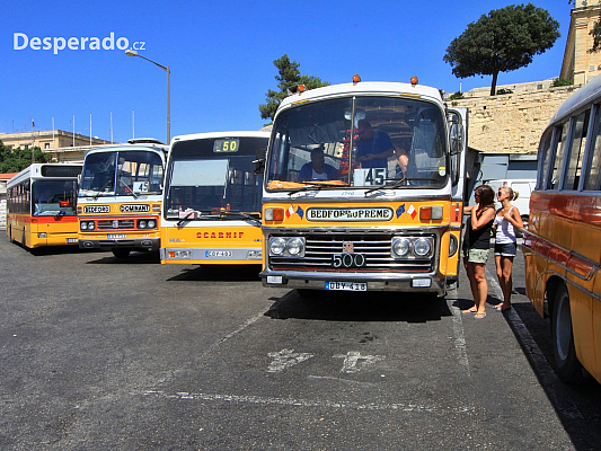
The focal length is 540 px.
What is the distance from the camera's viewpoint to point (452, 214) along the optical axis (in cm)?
649

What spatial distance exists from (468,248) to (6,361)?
550 centimetres

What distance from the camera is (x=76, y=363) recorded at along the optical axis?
16.7ft

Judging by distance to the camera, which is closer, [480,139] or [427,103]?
[427,103]

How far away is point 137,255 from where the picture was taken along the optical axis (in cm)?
1622

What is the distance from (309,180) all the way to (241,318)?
2.02 m

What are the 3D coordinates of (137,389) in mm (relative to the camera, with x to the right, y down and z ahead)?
(-1328, 1333, 4348)

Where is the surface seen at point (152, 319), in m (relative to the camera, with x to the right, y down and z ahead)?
(-1.92, 1.22, 6.95)

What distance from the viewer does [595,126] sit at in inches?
166

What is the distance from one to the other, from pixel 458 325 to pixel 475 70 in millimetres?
62626

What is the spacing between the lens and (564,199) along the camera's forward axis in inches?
185

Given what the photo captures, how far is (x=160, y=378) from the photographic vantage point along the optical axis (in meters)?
4.62

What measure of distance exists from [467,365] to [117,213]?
997cm

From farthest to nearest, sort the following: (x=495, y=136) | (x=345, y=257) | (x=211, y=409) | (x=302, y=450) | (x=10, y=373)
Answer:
(x=495, y=136) > (x=345, y=257) > (x=10, y=373) > (x=211, y=409) > (x=302, y=450)

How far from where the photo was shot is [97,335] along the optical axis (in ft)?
20.3

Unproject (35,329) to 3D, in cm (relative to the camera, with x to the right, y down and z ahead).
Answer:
(-323, 127, 651)

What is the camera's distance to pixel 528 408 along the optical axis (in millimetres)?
3902

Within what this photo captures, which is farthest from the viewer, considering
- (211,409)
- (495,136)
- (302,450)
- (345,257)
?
(495,136)

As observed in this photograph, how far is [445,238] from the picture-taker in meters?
6.12

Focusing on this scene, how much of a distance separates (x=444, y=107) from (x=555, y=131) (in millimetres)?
1248

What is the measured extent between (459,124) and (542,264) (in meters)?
2.17

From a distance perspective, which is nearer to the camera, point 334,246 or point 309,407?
point 309,407

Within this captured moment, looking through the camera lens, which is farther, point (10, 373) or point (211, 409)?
point (10, 373)
